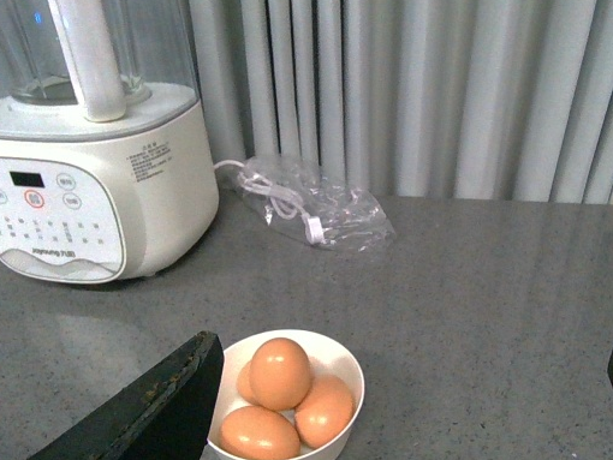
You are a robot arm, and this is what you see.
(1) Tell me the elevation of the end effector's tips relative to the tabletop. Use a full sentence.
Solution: The fingertips are 9.3 inches off the tabletop.
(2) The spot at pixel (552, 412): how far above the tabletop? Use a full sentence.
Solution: The spot at pixel (552, 412) is 0.0 inches above the tabletop.
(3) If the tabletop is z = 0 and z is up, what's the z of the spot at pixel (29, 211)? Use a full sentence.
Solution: The spot at pixel (29, 211) is 4.0 inches above the tabletop.
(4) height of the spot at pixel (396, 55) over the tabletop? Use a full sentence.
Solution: Measured up from the tabletop, the spot at pixel (396, 55) is at 7.9 inches.
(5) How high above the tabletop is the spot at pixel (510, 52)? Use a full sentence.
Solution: Relative to the tabletop, the height of the spot at pixel (510, 52) is 8.4 inches.
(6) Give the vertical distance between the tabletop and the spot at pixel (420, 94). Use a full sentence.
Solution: Relative to the tabletop, the height of the spot at pixel (420, 94) is 6.1 inches.
